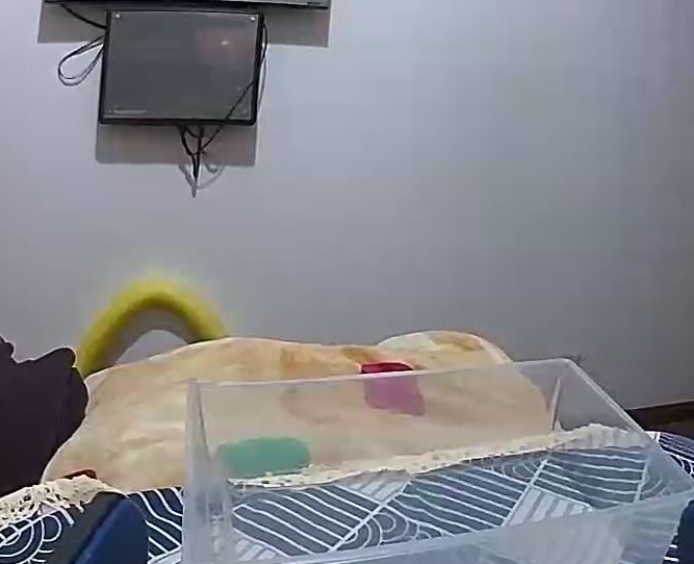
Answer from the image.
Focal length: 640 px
Okay, how far behind the point at (x=541, y=487) does the point at (x=199, y=171) sit?
Answer: approx. 1.2 m
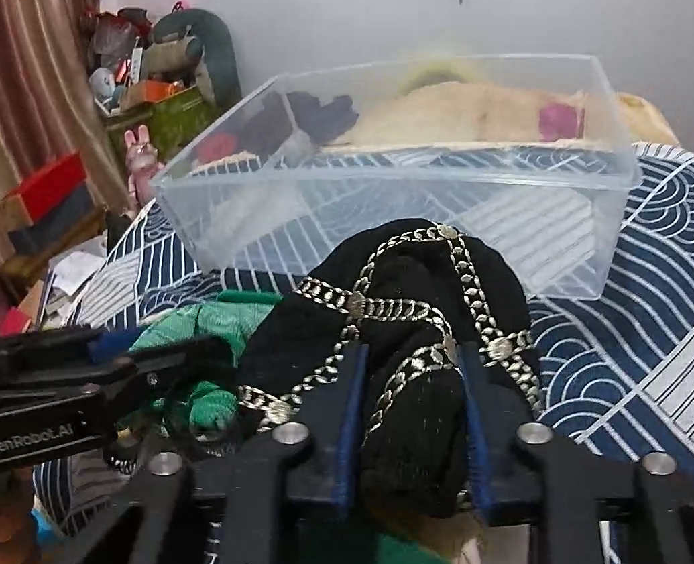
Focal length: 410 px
Okay, how far behind the point at (x=74, y=219) does the point at (x=207, y=94) sit?
Answer: approx. 0.6 m
